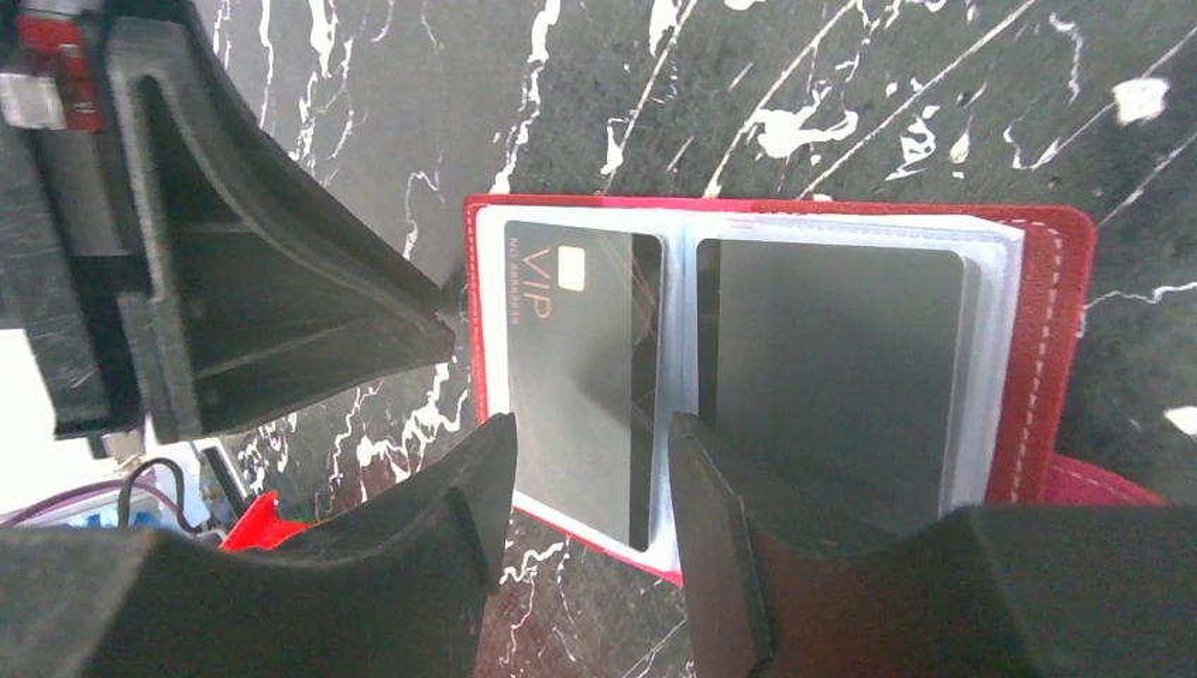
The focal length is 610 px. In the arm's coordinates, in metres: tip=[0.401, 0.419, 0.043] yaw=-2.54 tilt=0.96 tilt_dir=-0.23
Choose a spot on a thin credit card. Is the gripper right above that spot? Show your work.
Thin credit card: at (583, 271)
Going straight down, the gripper lands at: (617, 414)
Gap right in the picture ≈ -0.008 m
Gap up in the picture ≈ 0.036 m
Picture right, in the arm's axes = (cos(yaw), sin(yaw)) = (cos(-2.54), sin(-2.54)) = (-0.824, -0.566)
Picture up, in the arm's axes = (-sin(yaw), cos(yaw)) = (0.566, -0.824)
Move = gap right · picture right + gap up · picture up = -0.008 · (-0.824, -0.566) + 0.036 · (0.566, -0.824) = (0.027, -0.025) m
New position = tip + move = (0.401, 0.419) + (0.027, -0.025) = (0.428, 0.394) m
Length of the move = √(0.027² + (-0.025)²) = 0.037 m
Lined up (within 0.02 m)? 0.037 ≥ 0.02, so no
